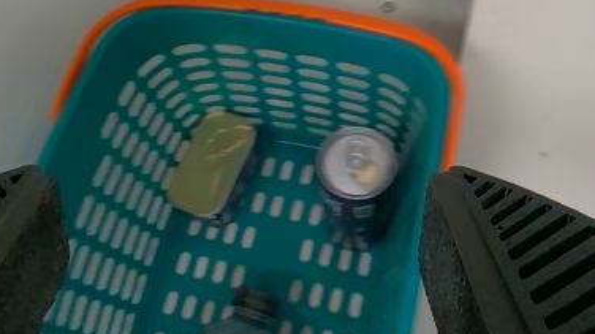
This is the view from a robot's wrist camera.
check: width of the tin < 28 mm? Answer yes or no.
No
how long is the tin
~99 mm
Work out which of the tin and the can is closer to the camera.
The can
